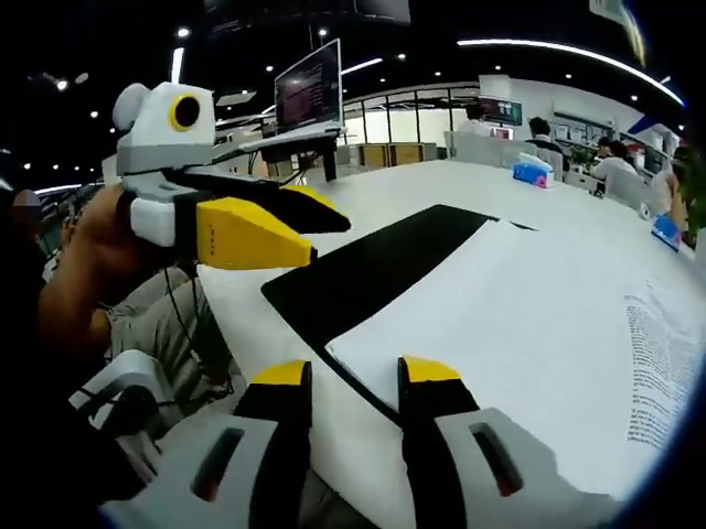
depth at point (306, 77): 47.5 centimeters
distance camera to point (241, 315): 17.3 centimeters
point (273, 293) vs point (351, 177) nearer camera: point (273, 293)
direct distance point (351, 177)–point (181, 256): 66.7 centimeters
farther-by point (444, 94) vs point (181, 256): 414.1 centimeters
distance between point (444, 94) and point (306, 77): 564.1 centimeters
